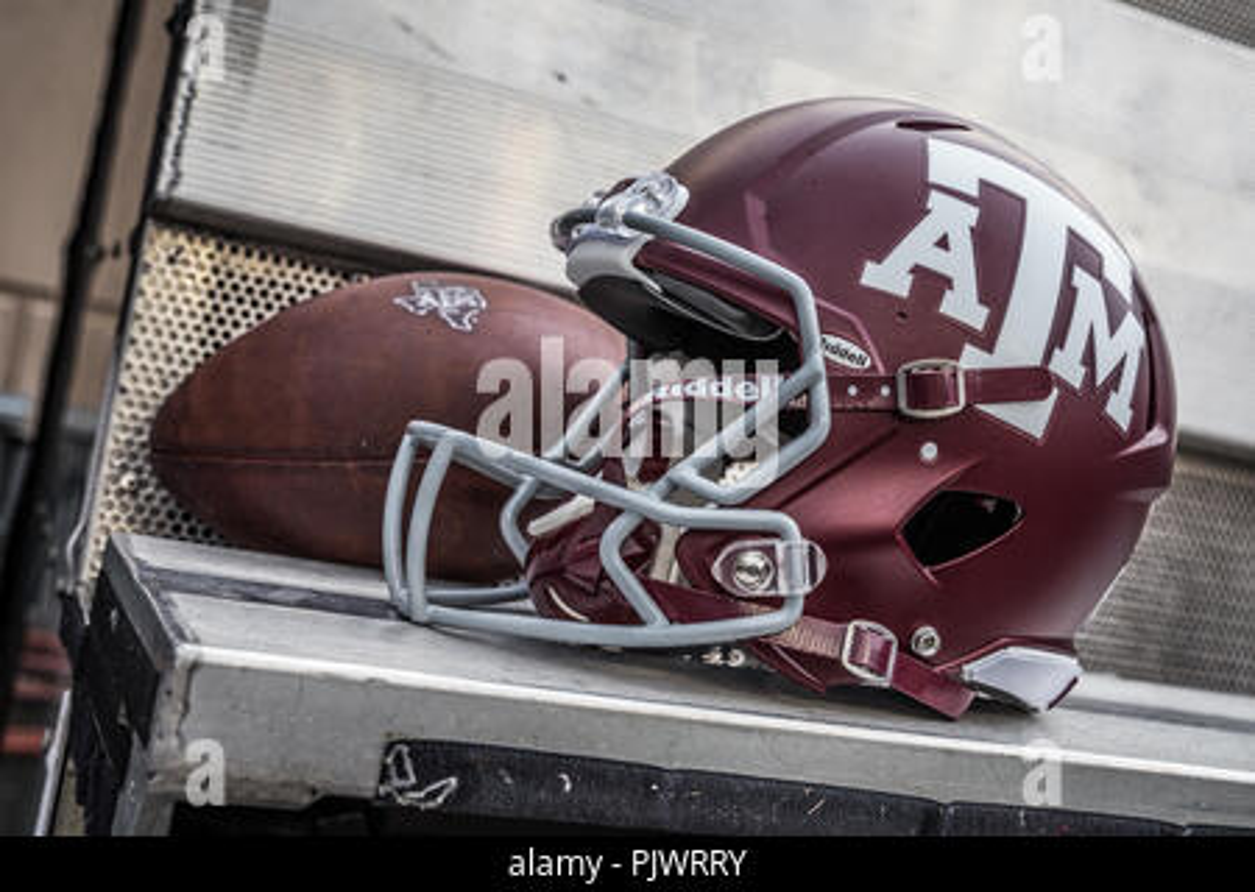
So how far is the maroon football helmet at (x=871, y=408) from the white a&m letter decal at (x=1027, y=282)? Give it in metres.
Around 0.087 m, point to point.

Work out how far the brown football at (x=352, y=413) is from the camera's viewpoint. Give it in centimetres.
The brown football at (x=352, y=413) sits about 105.3 cm away.

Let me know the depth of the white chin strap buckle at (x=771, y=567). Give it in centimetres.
I'd say 88.3 cm.

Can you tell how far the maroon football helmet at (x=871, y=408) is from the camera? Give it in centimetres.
About 89.4 cm from the camera.

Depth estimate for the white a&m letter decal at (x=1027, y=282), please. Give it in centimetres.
The camera is 91.8 cm from the white a&m letter decal at (x=1027, y=282).

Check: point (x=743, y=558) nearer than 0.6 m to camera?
no

